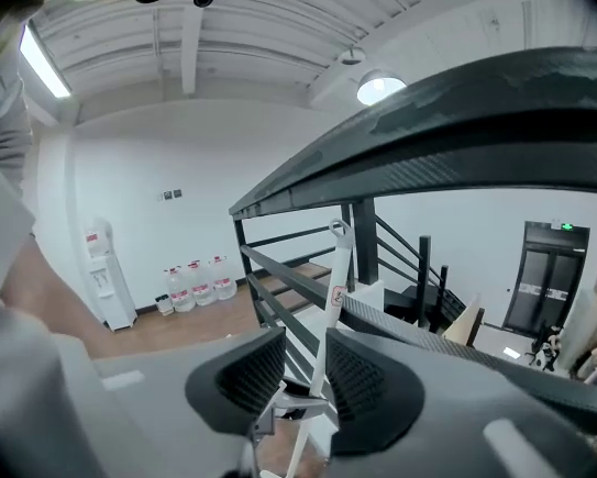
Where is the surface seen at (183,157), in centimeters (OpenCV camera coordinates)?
(-146.3, -103.5, 178.2)

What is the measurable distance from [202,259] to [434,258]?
18.409 feet

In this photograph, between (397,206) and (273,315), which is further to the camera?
(397,206)

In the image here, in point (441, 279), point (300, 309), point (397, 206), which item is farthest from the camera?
point (397, 206)

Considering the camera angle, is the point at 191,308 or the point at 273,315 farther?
the point at 191,308

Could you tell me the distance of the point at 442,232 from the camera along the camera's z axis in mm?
3786

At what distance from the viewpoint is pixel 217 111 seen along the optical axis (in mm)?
1858

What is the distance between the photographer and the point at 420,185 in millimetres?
101

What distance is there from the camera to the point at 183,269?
5.895 feet

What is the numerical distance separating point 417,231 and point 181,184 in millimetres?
5668

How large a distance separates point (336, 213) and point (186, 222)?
95.37 inches

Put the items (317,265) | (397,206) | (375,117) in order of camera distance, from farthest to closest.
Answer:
1. (397,206)
2. (317,265)
3. (375,117)

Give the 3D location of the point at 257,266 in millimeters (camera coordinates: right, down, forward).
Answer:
(-604, 403, 2406)

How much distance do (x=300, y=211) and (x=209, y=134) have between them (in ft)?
5.64

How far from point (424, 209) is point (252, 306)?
16.961 ft

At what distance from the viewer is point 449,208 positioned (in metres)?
3.57

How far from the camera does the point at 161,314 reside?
164.1 cm

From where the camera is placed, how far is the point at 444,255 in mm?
3740

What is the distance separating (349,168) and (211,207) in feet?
7.34

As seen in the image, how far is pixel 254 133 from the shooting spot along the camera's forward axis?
215.3 cm

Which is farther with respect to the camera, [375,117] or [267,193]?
[267,193]

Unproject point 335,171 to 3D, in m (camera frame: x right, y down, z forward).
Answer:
(0.039, -0.072, 0.169)

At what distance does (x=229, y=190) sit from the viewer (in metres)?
2.11
